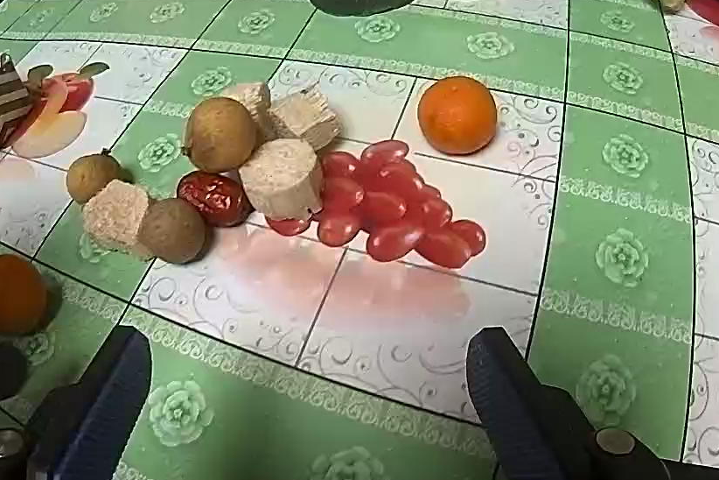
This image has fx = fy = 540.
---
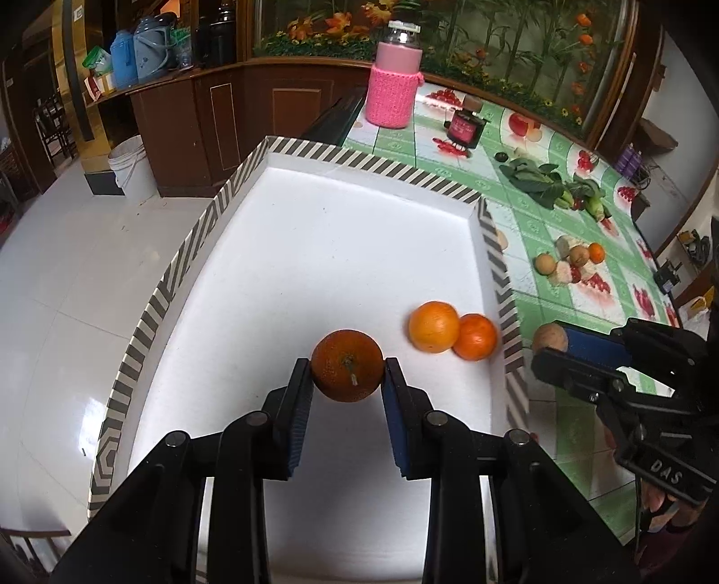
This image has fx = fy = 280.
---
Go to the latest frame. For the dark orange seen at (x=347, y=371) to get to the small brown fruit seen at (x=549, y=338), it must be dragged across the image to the right.
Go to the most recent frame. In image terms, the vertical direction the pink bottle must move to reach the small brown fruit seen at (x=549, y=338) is down.
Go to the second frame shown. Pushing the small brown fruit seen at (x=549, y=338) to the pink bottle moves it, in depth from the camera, farther
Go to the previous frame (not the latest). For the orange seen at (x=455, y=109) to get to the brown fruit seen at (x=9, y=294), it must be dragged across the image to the left.
